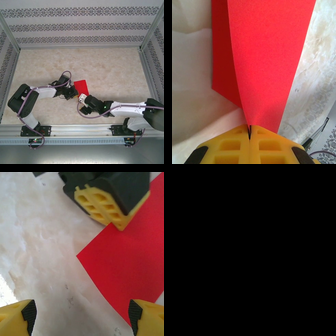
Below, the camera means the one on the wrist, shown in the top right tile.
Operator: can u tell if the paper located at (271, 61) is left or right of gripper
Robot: right
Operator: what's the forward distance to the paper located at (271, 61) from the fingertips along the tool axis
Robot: about 4.1cm
